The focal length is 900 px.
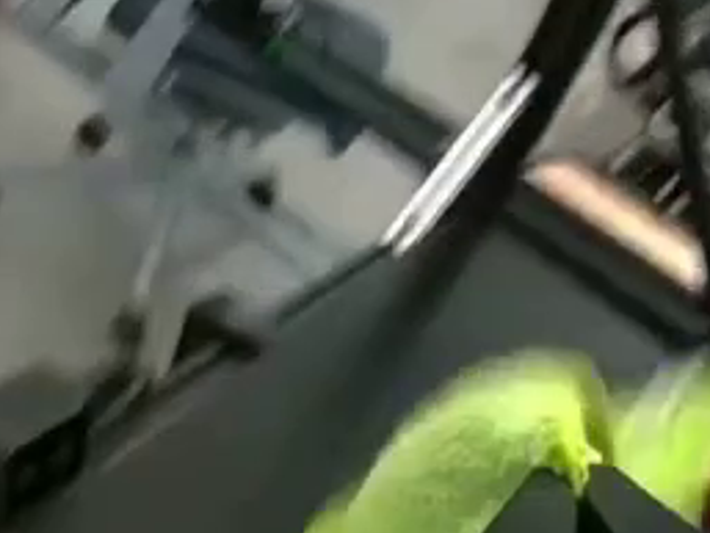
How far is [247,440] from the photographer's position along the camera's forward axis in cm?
40.8

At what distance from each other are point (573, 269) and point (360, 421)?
27.4 cm

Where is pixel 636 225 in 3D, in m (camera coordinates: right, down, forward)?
(0.238, -0.035, 0.735)

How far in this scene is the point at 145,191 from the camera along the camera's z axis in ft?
6.270

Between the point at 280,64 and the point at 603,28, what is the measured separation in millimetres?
258

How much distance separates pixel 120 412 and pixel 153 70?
3.671ft

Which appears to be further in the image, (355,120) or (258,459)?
(355,120)

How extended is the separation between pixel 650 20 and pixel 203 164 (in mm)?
1360

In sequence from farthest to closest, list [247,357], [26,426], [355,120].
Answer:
[355,120] > [247,357] > [26,426]

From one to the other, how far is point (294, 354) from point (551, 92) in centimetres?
28.7

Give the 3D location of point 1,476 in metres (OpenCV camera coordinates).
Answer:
(-0.117, 0.071, 0.315)

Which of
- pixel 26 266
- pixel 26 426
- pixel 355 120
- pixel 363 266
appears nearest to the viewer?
pixel 26 426

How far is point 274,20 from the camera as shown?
73.6cm

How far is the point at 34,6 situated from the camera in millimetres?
1501

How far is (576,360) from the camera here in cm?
56.0

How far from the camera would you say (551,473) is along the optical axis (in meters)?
0.099

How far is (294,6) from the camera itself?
0.741 meters

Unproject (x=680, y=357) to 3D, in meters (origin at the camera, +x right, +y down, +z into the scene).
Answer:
(0.234, 0.065, 0.613)

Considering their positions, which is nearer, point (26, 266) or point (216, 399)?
point (216, 399)

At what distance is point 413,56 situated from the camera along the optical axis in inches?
119.82

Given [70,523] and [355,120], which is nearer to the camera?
[70,523]

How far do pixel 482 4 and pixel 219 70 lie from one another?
254.2 cm

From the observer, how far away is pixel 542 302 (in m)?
0.604
